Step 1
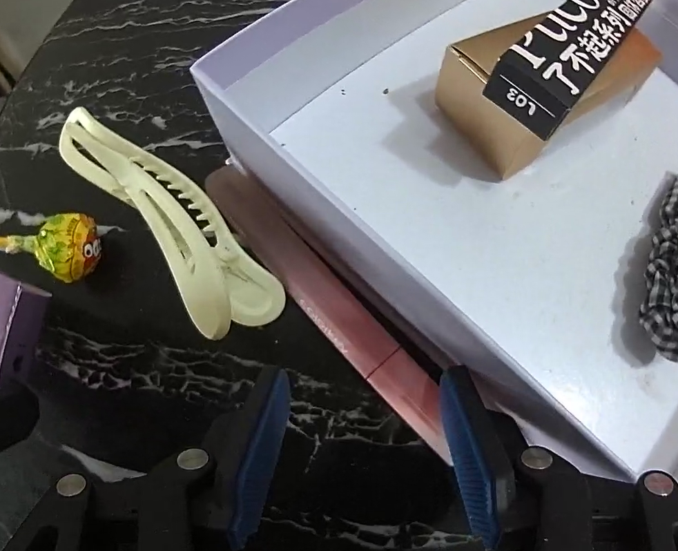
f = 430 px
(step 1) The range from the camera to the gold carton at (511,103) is 111 mm.
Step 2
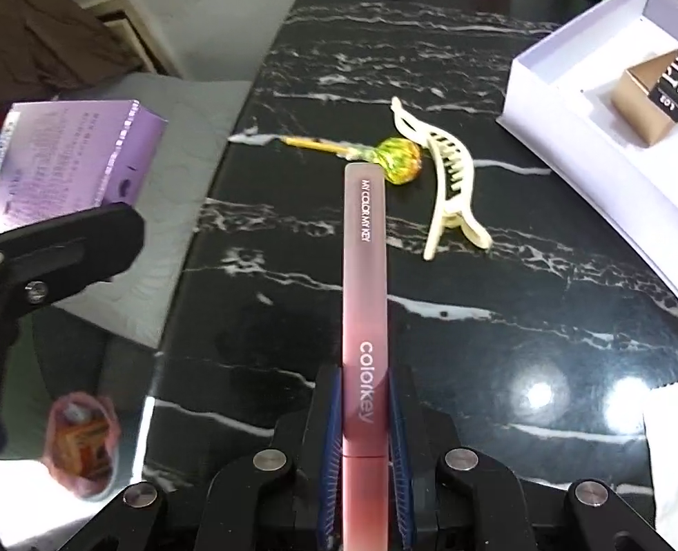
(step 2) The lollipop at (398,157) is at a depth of 231 mm.
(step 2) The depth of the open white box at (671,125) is 196 mm.
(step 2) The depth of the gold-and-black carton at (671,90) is 169 mm.
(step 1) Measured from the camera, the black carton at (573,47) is 103 mm away.
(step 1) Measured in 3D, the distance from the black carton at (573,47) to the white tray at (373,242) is 90 mm.
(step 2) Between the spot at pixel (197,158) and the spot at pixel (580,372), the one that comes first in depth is the spot at pixel (580,372).
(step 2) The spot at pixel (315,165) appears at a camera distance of 267 mm.
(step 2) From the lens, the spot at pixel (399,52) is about 286 mm away.
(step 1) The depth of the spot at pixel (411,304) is 108 mm.
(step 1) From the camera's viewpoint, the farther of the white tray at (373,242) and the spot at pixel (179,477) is the white tray at (373,242).
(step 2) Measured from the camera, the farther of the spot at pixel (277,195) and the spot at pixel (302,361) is the spot at pixel (277,195).
